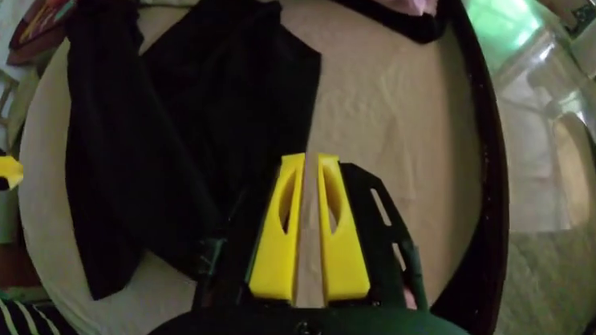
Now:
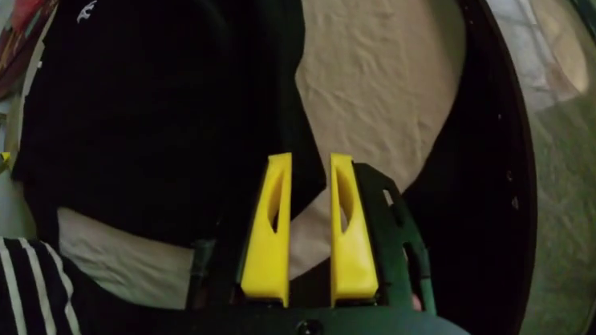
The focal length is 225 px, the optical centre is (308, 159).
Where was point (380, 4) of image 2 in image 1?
[404, 185]
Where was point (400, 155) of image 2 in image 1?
out of view
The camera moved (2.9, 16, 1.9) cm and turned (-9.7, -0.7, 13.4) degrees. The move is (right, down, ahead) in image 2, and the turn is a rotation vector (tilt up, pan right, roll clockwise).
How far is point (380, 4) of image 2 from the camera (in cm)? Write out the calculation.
Match in image 1: (404, 185)
Lens distortion: too large to triangulate
Depth ≈ 24.4 cm
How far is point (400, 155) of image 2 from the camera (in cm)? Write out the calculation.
Match in image 1: out of view, so can't triangulate
Depth ≈ 22.5 cm
